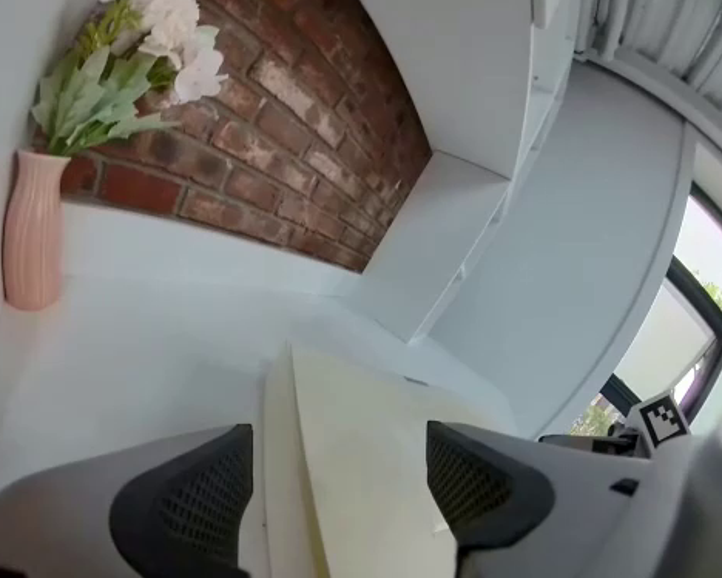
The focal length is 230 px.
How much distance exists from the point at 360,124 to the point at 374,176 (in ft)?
0.54

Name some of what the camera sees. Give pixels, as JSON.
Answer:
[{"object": "pink vase", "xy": [31, 228]}]

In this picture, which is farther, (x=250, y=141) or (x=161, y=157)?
(x=250, y=141)

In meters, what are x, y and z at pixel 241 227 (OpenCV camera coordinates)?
(-0.223, -0.120, 0.402)

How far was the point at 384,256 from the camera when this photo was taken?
66.5cm

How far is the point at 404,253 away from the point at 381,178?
0.770ft

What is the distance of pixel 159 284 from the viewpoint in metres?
0.25

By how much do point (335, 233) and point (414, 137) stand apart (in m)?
0.39

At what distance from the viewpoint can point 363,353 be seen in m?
0.43

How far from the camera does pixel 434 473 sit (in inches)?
2.91

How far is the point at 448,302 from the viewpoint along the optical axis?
85.4 cm

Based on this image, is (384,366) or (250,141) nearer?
(250,141)

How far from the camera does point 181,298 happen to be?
257 millimetres

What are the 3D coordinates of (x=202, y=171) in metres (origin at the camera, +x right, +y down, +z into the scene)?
(-0.237, -0.185, 0.293)

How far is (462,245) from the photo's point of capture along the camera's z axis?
574 millimetres

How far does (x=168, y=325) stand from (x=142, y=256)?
0.335 feet

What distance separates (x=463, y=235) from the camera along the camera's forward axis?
0.57m

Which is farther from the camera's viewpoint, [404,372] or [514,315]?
[514,315]
